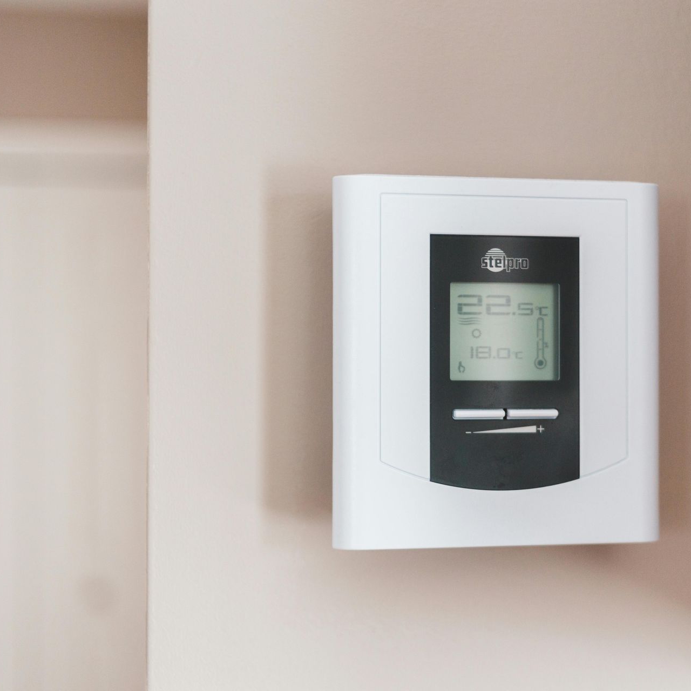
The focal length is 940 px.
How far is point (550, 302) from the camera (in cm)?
32.3
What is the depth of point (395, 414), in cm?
31.1
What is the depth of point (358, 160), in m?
0.33
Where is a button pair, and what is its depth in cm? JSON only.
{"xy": [504, 413], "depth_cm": 31.6}
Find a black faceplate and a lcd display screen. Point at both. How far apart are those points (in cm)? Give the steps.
Black faceplate: at (451, 395), depth ≈ 31.5 cm
Lcd display screen: at (504, 332), depth ≈ 32.0 cm
Difference in the image plane ≈ 2.8 cm
Depth difference = 32.0 - 31.5 = 0.5 cm
Distance = √(difference in the image plane² + depth difference²) = √(2.8² + 0.5²) = 2.8 cm
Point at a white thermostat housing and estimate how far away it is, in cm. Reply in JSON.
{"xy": [494, 361], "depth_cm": 31.9}
